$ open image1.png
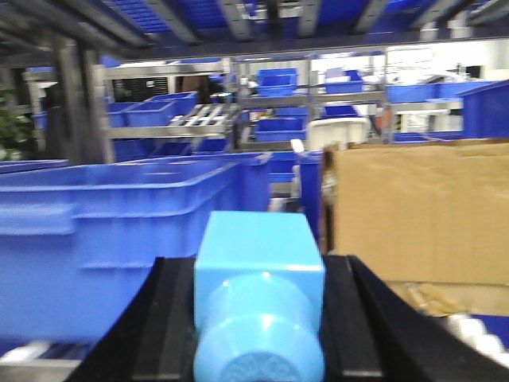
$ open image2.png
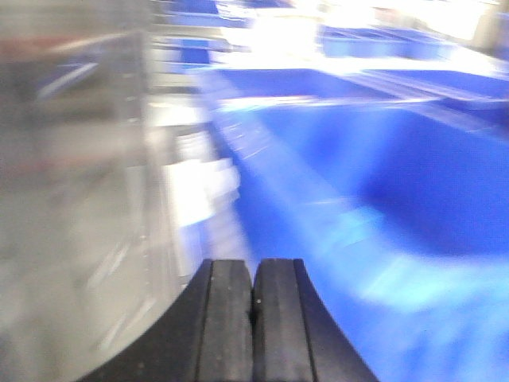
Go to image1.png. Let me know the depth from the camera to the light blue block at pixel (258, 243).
3.9 inches
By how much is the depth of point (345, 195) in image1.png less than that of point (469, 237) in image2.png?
3.1 inches
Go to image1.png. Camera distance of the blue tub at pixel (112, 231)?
14.5 inches
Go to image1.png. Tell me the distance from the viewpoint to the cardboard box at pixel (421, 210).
17.1 inches
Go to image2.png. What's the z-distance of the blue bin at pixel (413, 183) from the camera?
23.7 inches
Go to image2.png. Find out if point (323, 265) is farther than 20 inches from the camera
No
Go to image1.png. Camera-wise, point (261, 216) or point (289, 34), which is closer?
Point (261, 216)
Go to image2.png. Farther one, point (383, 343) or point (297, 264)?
Point (383, 343)
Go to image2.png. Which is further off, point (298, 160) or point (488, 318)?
Point (298, 160)
